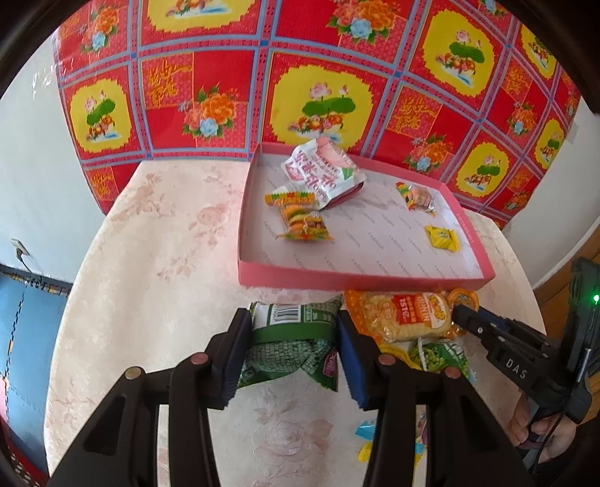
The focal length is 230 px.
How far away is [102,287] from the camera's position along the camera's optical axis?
14.2 centimetres

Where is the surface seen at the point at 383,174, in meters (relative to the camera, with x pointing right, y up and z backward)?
(0.127, 0.110, -0.282)

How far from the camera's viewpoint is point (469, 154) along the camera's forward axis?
0.25 metres

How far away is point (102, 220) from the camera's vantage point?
334 millimetres

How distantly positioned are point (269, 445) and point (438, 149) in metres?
0.38

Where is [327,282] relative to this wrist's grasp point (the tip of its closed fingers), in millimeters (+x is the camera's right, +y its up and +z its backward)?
(28, 15, -37)

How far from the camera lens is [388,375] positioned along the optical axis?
0.216 feet

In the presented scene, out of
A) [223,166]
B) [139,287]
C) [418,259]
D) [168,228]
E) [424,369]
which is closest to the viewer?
[424,369]

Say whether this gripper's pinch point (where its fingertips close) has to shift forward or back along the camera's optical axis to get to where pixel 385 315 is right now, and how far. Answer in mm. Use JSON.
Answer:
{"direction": "forward", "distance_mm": 27}

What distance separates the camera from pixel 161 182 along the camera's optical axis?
22.5cm

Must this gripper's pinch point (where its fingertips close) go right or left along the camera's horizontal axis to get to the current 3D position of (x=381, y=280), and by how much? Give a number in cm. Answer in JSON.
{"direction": "right", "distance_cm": 6.9}

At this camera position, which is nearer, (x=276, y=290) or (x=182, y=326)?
(x=182, y=326)

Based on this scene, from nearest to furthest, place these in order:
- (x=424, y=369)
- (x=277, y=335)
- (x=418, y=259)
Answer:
1. (x=277, y=335)
2. (x=424, y=369)
3. (x=418, y=259)

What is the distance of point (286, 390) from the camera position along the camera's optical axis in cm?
13.2

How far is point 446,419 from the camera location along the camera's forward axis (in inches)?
1.75

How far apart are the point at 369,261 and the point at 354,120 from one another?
6.64 inches

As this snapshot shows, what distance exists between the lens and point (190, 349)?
0.14m

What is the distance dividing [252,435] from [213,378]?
0.08 metres

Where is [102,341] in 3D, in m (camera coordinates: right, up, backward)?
(-0.140, -0.065, -0.119)

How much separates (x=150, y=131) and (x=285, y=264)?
0.795 feet

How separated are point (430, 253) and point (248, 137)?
0.26 meters

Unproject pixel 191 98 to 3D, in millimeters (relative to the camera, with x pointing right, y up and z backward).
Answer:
(-113, 178, -197)

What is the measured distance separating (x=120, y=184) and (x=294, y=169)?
27.3 centimetres

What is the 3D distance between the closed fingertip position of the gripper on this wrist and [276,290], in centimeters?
4.6

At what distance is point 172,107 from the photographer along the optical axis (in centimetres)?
20.1

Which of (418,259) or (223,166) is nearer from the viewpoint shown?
(418,259)

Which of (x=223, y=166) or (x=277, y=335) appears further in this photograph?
(x=223, y=166)
